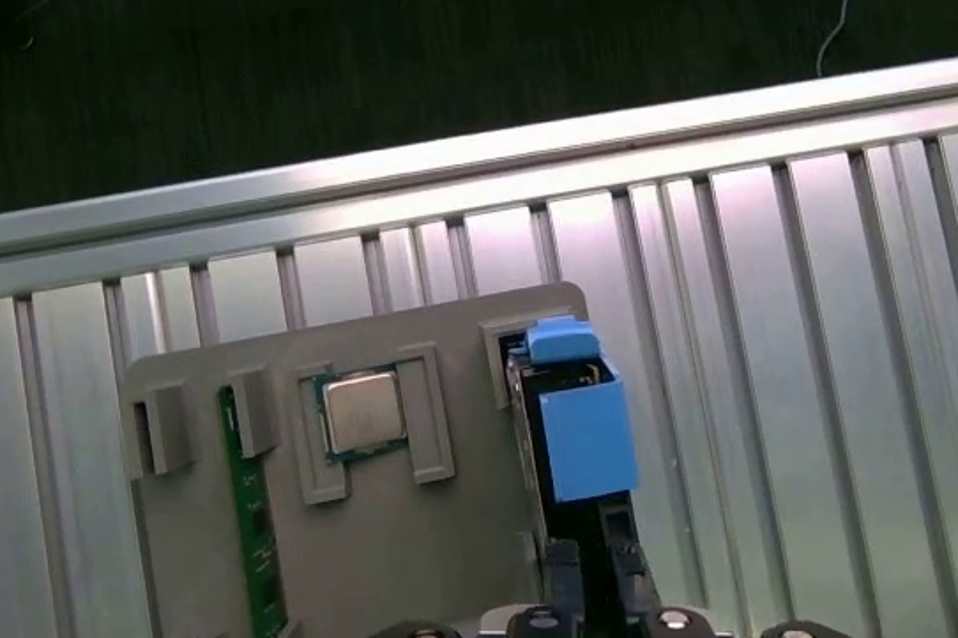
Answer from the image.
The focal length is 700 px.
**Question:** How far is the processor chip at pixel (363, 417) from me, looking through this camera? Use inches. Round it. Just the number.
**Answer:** 12

